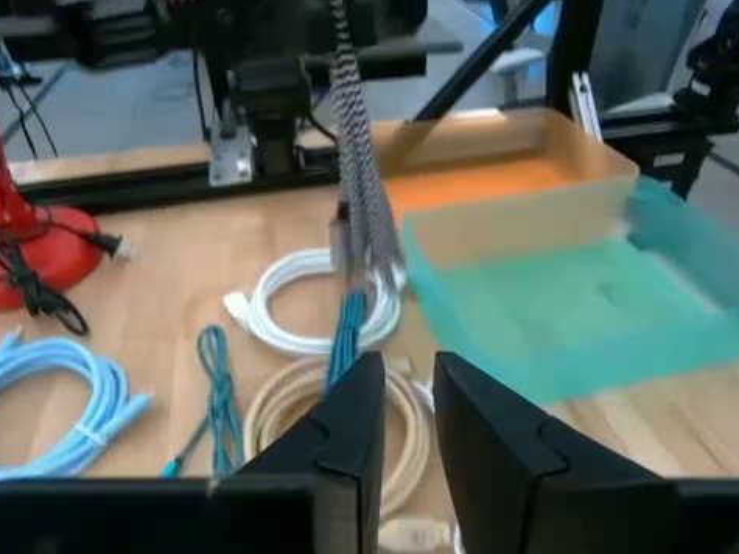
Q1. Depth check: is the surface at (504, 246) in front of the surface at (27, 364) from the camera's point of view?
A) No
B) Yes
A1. A) No

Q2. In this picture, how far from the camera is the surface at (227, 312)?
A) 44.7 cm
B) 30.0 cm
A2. A) 44.7 cm

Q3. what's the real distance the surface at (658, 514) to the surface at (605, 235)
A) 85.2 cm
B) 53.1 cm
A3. B) 53.1 cm

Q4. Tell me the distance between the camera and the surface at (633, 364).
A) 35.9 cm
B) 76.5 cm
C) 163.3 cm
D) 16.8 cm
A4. A) 35.9 cm

